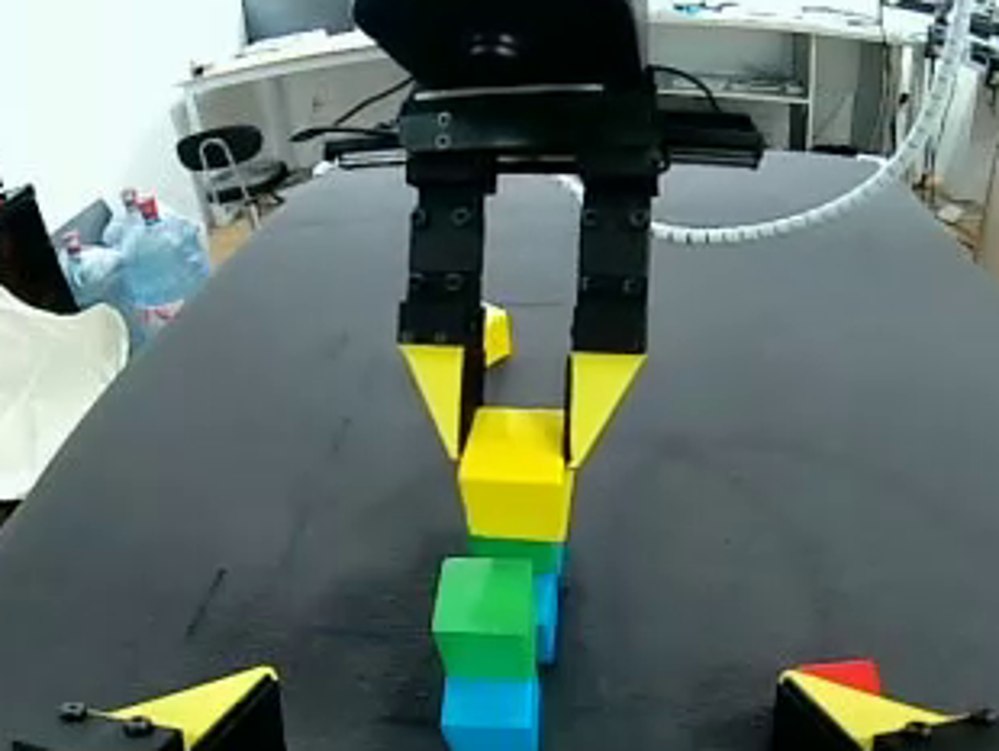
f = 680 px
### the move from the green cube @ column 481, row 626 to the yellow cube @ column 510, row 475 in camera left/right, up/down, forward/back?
0.009 m right; 0.048 m up; 0.008 m back.

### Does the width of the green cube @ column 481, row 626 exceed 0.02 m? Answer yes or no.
Yes.

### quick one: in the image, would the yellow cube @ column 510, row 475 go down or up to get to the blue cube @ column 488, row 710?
Down.

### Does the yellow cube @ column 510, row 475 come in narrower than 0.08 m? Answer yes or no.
Yes.

